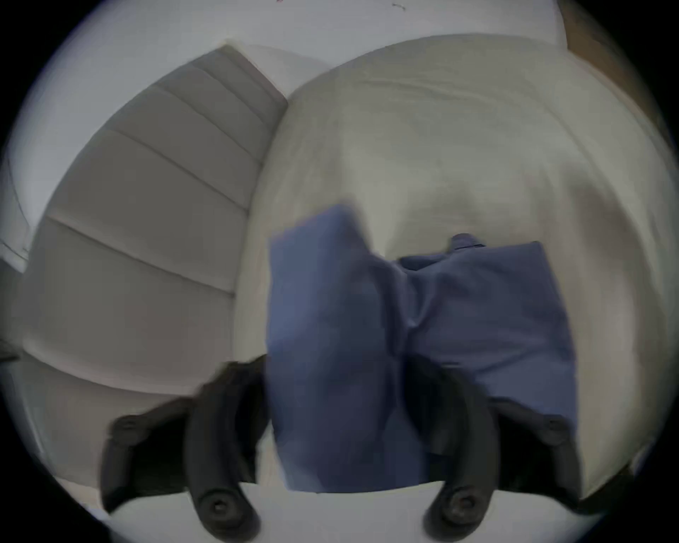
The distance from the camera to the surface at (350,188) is 24 cm.
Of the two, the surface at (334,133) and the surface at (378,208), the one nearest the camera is the surface at (378,208).
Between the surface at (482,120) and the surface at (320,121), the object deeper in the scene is the surface at (320,121).
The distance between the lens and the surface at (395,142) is 23 cm.
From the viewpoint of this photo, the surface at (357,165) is 25 cm away.
